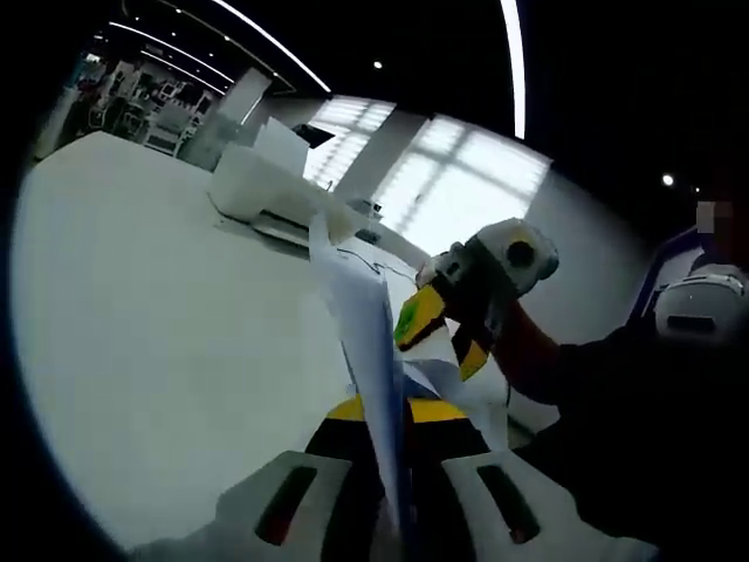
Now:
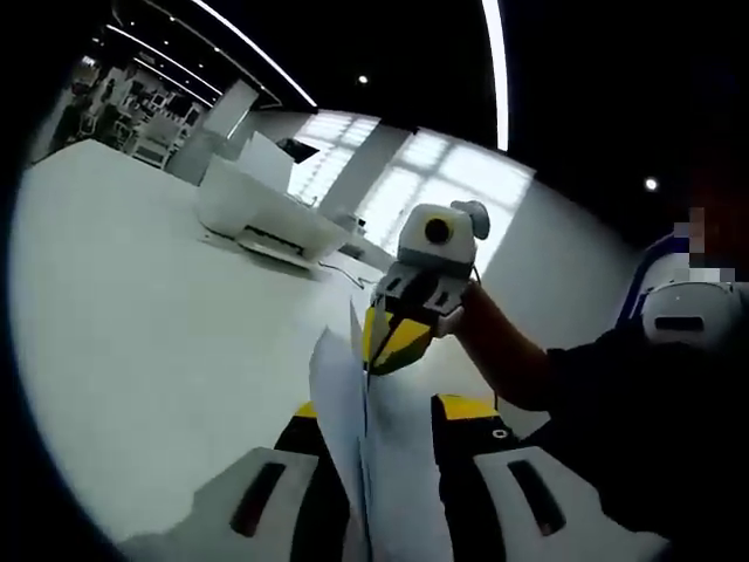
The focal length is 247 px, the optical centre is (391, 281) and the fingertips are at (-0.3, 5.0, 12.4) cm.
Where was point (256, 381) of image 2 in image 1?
[273, 367]
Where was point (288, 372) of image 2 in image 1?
[305, 358]
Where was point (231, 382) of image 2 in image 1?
[247, 369]
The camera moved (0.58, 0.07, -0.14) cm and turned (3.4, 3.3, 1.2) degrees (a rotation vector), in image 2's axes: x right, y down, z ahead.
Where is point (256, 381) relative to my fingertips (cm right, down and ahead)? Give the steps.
Match in image 1: (273, 367)
Lens distortion: too large to triangulate
Depth by eye ≈ 17.8 cm
Right of the camera ≈ -11.6 cm
Down from the camera ≈ 8.6 cm
From the fingertips = (right, down, depth) − fingertips = (-11.6, 8.6, 17.8) − (-0.3, 5.0, 12.4) = (-11.3, 3.6, 5.4) cm
Is that point where the fingertips would close? no
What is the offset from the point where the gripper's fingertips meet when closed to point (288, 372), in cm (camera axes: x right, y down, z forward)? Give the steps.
Match in image 1: (305, 358)
Lens distortion: too large to triangulate
Depth by eye ≈ 21.9 cm
Right of the camera ≈ -10.3 cm
Down from the camera ≈ 9.1 cm
From the fingertips = (right, down, depth) − fingertips = (-10.3, 9.1, 21.9) − (-0.3, 5.0, 12.4) = (-10.0, 4.1, 9.5) cm
Is that point where the fingertips would close? no
